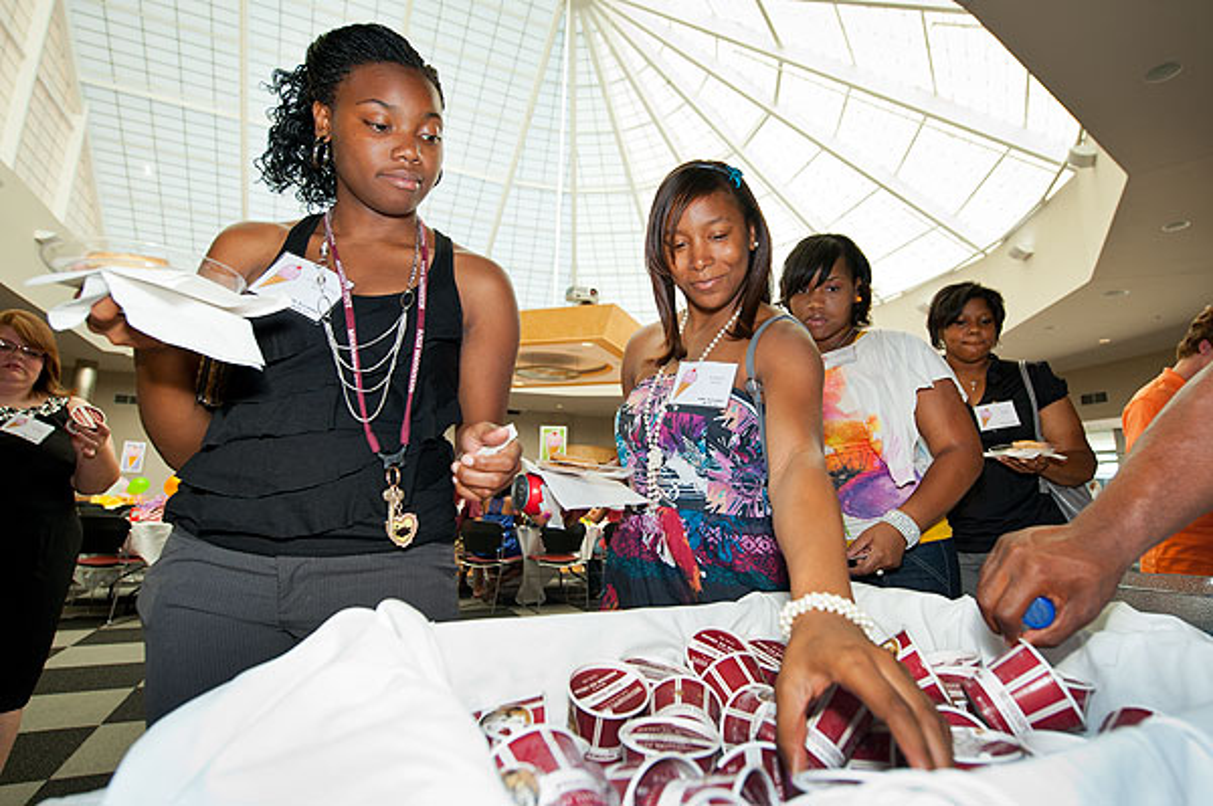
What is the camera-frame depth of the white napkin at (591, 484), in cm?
124.6
